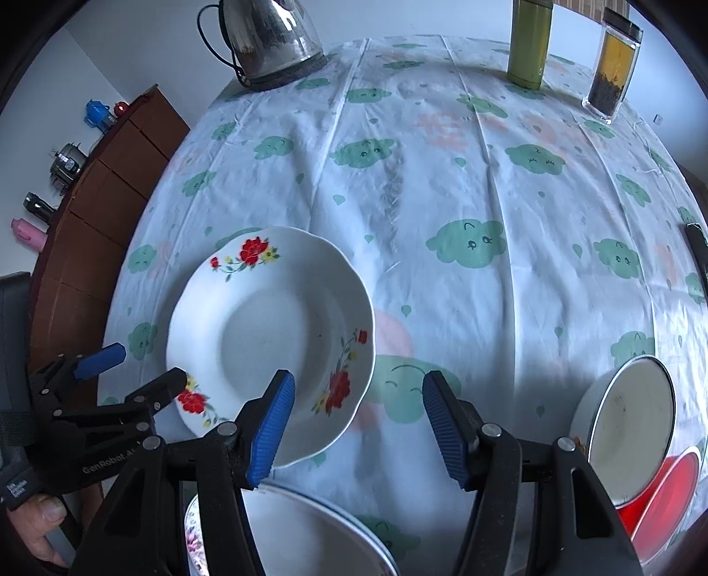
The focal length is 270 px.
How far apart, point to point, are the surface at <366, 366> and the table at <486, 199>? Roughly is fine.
178 millimetres
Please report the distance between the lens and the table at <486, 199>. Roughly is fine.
210 millimetres
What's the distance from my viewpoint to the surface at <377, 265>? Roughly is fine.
210 millimetres
